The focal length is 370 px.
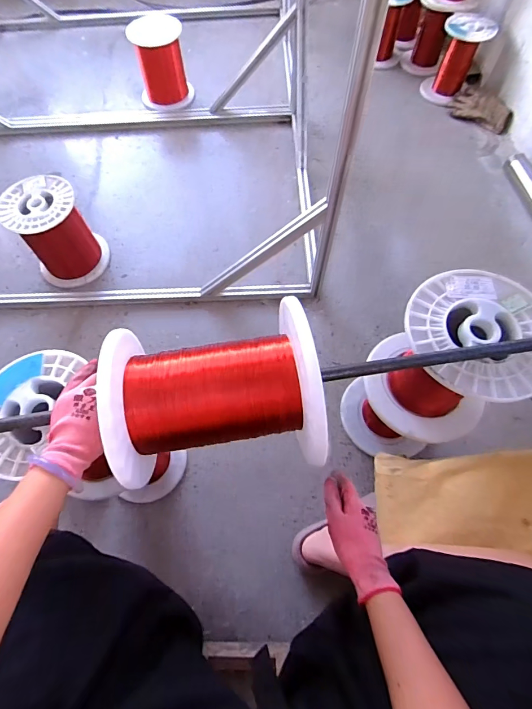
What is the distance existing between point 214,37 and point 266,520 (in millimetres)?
1944

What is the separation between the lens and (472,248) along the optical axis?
120.2cm

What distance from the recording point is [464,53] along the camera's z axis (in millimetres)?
1288

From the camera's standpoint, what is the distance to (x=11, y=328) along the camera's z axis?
3.252ft

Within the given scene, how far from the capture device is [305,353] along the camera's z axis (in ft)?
1.291

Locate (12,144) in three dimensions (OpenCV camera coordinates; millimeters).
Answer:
(-954, -790, 1315)

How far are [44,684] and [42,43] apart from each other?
2.294 metres

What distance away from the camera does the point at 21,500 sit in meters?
0.358

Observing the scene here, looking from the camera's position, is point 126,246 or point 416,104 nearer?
point 126,246

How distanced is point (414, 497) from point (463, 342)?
286 mm

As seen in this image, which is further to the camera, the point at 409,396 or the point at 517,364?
the point at 409,396

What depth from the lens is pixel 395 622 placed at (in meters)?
0.418

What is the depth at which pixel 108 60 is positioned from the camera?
1.539 m

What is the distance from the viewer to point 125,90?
146.0cm

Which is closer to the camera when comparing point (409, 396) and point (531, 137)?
point (409, 396)

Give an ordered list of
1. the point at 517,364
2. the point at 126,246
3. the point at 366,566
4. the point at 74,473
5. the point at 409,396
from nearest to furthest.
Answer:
1. the point at 74,473
2. the point at 366,566
3. the point at 517,364
4. the point at 409,396
5. the point at 126,246

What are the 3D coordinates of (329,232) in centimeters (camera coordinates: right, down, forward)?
(13.9, -27.4, 82.6)

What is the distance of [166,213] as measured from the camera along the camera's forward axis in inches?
46.77

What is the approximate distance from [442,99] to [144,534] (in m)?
1.742

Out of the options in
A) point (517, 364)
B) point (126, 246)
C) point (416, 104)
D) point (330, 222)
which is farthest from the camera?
point (416, 104)

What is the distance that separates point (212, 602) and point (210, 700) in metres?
0.392

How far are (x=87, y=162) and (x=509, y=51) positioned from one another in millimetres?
1534

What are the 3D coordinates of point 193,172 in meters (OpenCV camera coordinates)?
(-0.259, -0.644, 1.272)
